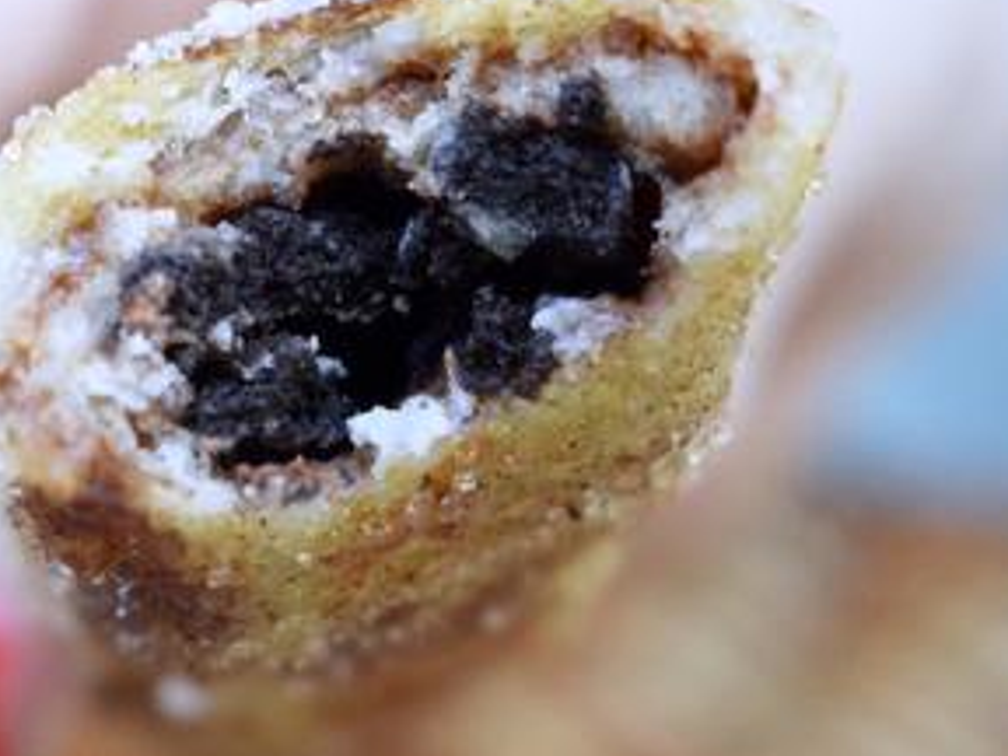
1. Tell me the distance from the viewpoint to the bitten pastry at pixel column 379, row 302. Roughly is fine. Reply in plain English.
That's 17 centimetres.
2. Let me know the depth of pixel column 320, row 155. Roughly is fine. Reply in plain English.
Estimated at 17 centimetres.
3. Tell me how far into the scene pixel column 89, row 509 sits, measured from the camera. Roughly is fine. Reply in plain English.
I'd say 16 centimetres.
